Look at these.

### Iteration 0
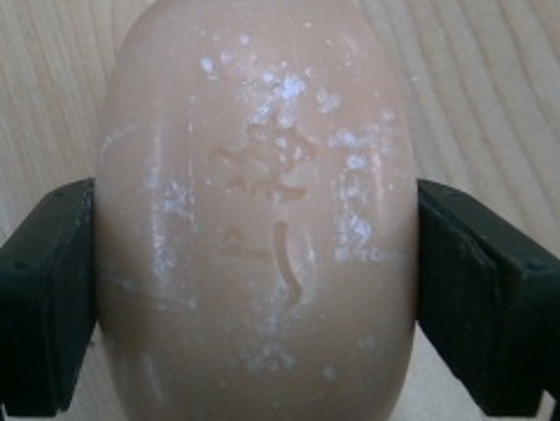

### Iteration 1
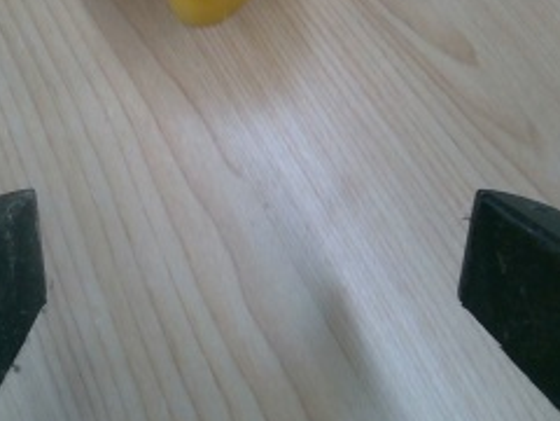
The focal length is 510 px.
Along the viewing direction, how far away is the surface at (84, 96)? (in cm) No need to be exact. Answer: 18 cm.
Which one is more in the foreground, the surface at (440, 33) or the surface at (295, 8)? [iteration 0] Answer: The surface at (295, 8).
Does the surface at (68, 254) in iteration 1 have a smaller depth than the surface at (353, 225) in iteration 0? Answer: No.
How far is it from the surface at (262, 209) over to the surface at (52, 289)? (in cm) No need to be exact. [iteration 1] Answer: 7 cm.
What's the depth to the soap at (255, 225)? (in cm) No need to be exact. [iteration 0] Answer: 8 cm.
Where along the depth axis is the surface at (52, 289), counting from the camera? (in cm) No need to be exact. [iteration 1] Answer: 16 cm.
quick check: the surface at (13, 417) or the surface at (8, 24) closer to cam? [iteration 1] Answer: The surface at (13, 417).
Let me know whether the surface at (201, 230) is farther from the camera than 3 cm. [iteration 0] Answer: Yes.
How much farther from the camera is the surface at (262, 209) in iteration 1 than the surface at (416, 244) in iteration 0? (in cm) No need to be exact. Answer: 8 cm.
